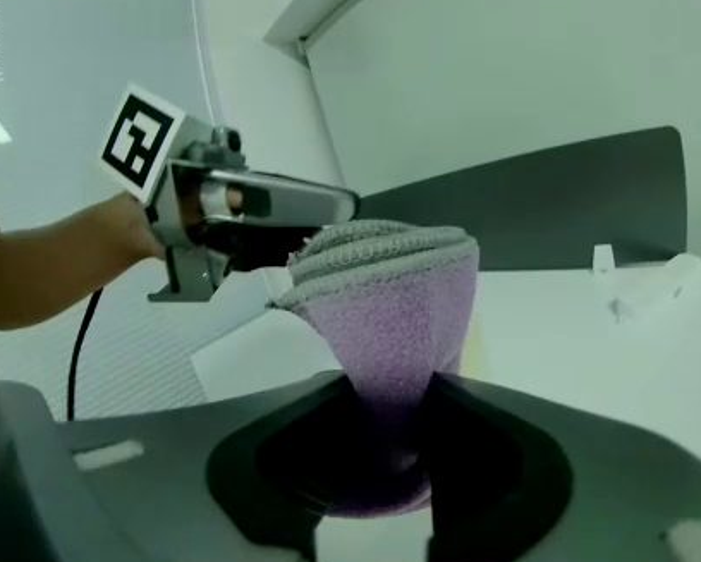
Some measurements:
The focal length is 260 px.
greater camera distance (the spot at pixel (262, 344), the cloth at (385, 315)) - the spot at pixel (262, 344)
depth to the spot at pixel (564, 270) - 43 cm
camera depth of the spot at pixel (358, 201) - 18 cm
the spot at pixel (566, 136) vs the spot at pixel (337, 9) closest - the spot at pixel (566, 136)
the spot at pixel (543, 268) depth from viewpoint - 46 cm
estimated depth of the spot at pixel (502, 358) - 32 cm
